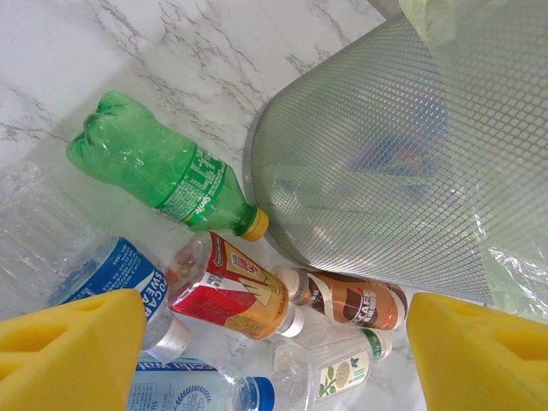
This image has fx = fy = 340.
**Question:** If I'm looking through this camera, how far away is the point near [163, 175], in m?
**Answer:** approx. 0.232 m

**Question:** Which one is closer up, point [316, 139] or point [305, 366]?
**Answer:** point [316, 139]

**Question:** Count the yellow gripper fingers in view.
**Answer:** Two

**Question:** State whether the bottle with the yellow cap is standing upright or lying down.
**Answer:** Lying down

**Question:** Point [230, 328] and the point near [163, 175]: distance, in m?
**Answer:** approx. 0.131 m

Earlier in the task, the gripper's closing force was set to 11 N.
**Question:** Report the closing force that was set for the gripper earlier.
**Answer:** The gripper's closing force was set to 11 N.

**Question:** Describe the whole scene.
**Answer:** Several plastic drink bottles lie on a white, grey-veined marble-look surface beside a metal mesh bin with a translucent liner. Two yellow gripper fingers reach in from the lower left and lower right. The bottles have varied labels, and one of them is made of green plastic.

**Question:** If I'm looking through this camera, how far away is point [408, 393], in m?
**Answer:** approx. 0.475 m

